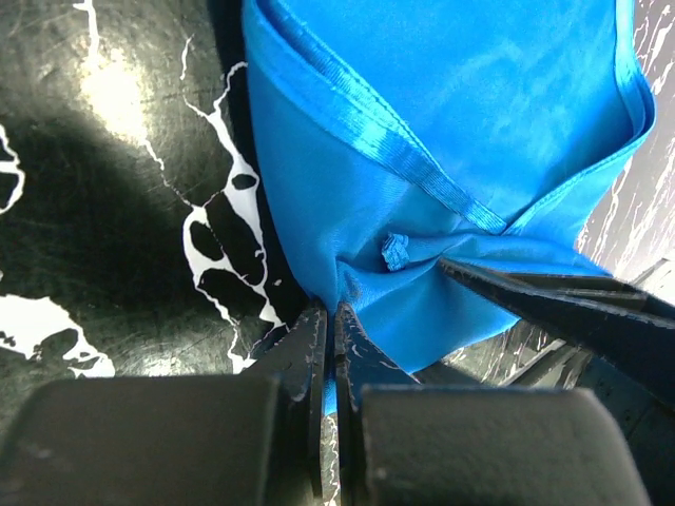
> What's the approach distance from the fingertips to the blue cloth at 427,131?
Something like 5.5 cm.
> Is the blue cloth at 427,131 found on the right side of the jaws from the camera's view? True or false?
True
